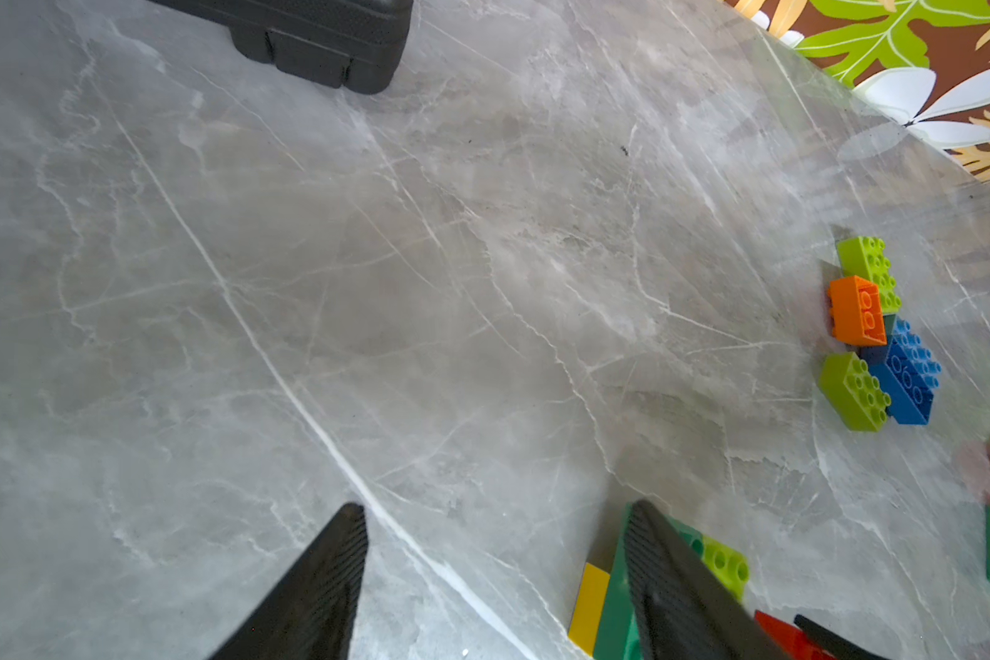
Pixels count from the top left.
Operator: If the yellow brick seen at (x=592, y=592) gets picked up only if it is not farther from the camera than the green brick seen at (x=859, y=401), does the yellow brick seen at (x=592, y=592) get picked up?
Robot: yes
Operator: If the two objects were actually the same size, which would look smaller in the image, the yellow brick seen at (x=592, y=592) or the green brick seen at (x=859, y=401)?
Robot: the green brick
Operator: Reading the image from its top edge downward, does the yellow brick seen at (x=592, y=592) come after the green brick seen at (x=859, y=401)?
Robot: yes
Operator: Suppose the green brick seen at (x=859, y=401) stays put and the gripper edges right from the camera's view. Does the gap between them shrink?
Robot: yes
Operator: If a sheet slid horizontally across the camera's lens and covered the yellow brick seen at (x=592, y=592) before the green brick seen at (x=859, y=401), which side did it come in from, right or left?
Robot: left
